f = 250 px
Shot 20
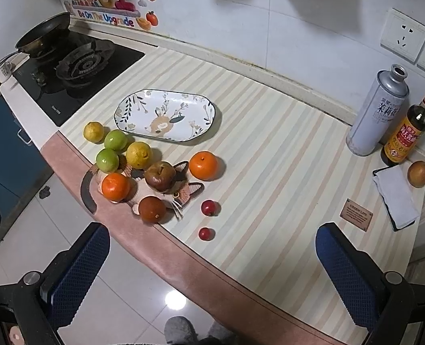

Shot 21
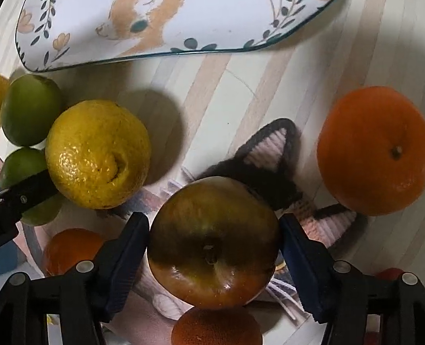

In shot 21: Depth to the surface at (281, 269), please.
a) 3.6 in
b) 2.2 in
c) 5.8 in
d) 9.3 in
c
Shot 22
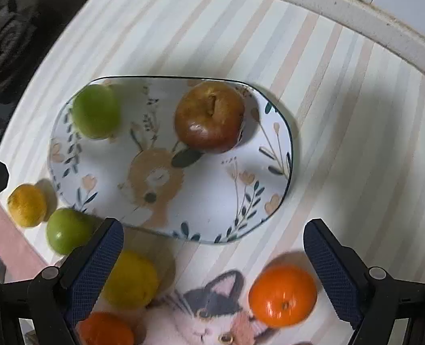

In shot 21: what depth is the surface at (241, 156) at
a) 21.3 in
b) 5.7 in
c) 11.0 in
b
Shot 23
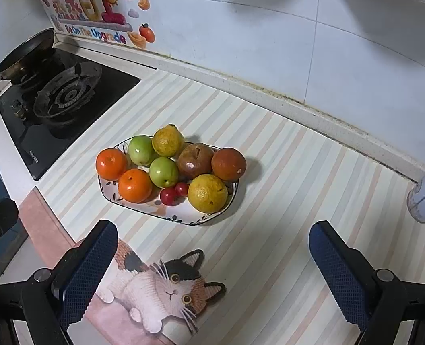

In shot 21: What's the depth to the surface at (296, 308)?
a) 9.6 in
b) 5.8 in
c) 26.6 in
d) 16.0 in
b
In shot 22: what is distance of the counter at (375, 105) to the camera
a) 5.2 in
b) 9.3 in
b
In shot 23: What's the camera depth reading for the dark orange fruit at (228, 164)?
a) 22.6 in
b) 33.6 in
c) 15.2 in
c
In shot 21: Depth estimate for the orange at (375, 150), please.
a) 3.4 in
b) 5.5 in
a
